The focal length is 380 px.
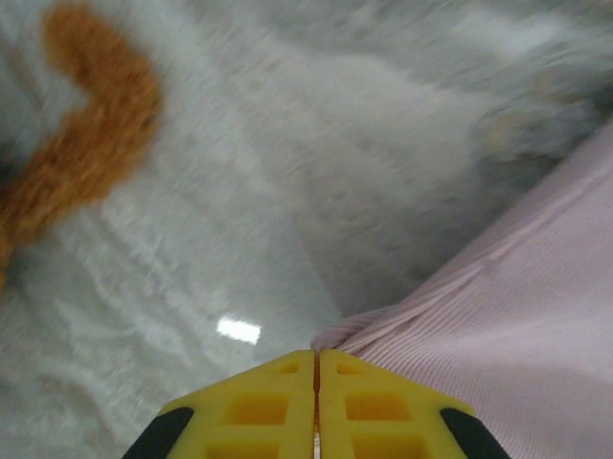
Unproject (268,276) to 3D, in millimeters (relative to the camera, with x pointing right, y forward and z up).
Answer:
(-18, 156, -19)

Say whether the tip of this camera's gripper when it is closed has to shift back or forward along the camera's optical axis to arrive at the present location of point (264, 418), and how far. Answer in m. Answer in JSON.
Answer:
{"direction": "back", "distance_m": 0.021}

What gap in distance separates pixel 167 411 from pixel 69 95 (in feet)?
0.433

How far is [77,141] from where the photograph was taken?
0.136 meters

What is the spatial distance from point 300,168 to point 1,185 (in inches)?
4.65

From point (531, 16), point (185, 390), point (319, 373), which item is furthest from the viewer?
point (185, 390)

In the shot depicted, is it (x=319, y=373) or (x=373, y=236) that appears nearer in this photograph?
(x=319, y=373)

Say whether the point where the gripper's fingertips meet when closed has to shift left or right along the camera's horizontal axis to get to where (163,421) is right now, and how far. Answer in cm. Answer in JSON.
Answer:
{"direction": "left", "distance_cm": 2.5}

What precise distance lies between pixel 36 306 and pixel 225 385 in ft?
0.464

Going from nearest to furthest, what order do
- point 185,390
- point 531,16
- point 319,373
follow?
point 319,373, point 531,16, point 185,390

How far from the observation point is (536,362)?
14.2 cm

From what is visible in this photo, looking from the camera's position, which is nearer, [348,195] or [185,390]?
[348,195]

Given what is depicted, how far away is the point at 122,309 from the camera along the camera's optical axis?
163 mm

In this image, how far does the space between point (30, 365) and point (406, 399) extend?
18.2 centimetres

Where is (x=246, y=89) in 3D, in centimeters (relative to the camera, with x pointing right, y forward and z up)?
(-2.5, 14.3, 5.4)

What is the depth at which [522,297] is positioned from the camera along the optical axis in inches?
5.27

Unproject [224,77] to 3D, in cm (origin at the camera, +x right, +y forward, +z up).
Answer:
(-3.3, 14.2, 5.8)

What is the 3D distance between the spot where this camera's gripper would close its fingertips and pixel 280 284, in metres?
0.066

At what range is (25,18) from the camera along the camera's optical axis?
141 millimetres

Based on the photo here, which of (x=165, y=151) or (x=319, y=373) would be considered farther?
(x=165, y=151)

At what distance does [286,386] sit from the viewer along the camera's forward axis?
0.071 metres

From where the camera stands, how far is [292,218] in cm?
15.1

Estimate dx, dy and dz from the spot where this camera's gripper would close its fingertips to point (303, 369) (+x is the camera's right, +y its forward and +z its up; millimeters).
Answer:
(-3, -15, 6)

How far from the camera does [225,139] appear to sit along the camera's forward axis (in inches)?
5.78

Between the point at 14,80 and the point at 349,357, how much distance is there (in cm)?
16.3

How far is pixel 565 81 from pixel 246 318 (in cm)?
15.4

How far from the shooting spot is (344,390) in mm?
69
